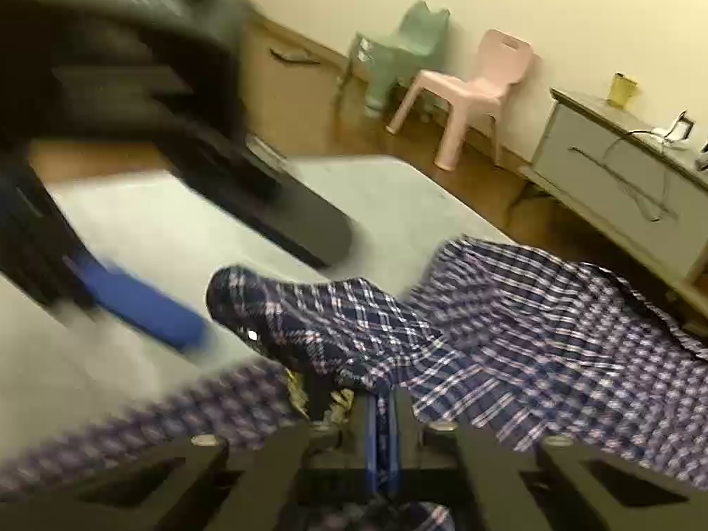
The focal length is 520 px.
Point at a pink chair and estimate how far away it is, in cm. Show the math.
Position in the image: (475, 95)
Edges: (413, 79), (503, 112)
Apparent span = √((503 − 413)² + (112 − 79)²) = 96 px
Real span ≈ 36.1 cm
Distance from the camera = focal length × real span ÷ apparent span = 520 × 36.1 ÷ 96 = 195.5 cm
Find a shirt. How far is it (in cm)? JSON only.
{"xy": [573, 340], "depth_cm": 33.8}
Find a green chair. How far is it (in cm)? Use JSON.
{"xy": [405, 45], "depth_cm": 206.1}
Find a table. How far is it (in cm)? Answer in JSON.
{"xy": [153, 242], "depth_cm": 31.0}
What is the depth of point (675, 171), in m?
1.208
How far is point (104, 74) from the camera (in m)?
0.098
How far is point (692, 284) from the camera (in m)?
1.237
